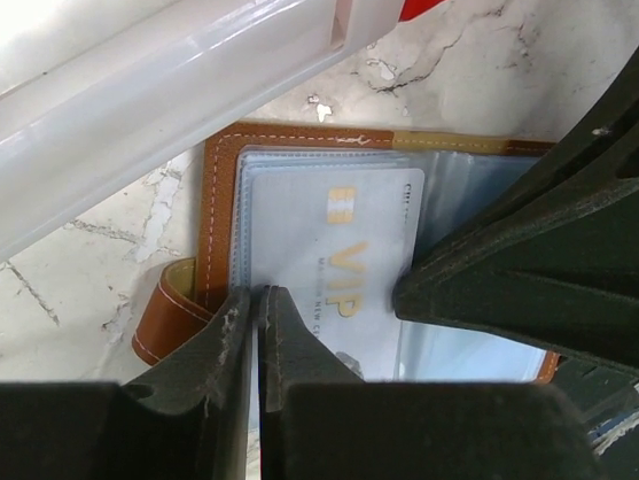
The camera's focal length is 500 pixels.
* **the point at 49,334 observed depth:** 135 millimeters
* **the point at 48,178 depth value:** 87 millimeters
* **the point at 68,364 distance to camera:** 140 millimeters
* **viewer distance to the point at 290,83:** 104 millimeters
